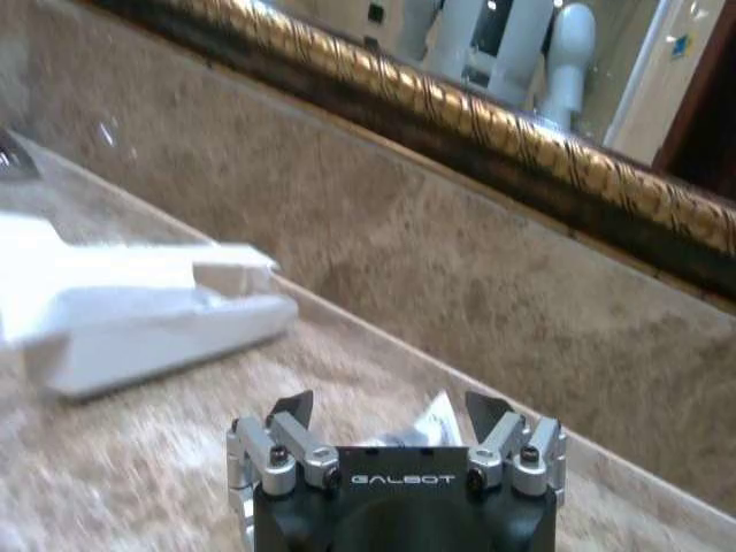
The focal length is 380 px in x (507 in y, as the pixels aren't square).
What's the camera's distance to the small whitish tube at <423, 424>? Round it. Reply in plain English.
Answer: About 10in from the camera.
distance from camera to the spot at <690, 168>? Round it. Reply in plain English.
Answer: Its depth is about 42in.
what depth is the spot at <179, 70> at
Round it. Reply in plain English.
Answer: Roughly 14in.
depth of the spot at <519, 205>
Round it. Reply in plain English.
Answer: It's roughly 12in from the lens.
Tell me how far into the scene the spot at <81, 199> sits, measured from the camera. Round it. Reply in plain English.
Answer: Somewhere near 14in.
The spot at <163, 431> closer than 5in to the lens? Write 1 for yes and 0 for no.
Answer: 0
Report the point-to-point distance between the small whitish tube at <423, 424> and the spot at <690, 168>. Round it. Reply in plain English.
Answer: ~48in
